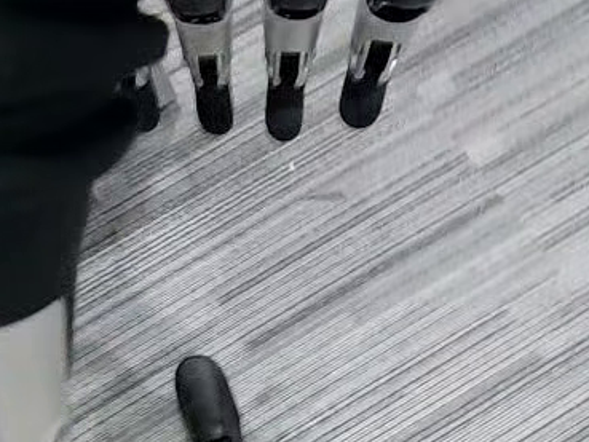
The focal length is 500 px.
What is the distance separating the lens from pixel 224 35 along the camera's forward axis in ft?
0.492

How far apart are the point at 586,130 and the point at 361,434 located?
45.5 cm

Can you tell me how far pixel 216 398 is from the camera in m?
0.572

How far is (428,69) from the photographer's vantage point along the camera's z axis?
2.228ft

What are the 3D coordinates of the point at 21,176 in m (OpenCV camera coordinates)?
(-0.032, -0.005, 0.056)

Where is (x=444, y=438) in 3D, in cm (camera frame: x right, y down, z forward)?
(16.9, 24.8, 58.3)

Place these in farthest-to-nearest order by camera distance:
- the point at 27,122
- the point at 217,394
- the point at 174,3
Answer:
the point at 217,394 > the point at 174,3 > the point at 27,122

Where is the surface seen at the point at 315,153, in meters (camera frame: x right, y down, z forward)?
(0.025, -0.085, 0.651)

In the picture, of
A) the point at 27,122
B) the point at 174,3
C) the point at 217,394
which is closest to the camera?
the point at 27,122

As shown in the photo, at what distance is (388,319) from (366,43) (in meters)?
0.506

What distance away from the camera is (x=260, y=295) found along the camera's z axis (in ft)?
2.001

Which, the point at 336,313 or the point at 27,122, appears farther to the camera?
the point at 336,313

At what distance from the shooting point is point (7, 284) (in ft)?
0.208

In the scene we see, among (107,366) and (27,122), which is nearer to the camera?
(27,122)

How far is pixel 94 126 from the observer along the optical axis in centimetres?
6.4

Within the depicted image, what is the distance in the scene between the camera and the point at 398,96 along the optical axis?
0.671 m

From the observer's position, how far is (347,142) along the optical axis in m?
0.655

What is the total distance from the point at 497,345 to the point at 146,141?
0.499 metres

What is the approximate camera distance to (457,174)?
0.647 metres

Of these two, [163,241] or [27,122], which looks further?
[163,241]

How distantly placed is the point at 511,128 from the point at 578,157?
8.3cm

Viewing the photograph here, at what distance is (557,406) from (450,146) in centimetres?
32.5

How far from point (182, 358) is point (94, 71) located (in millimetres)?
576
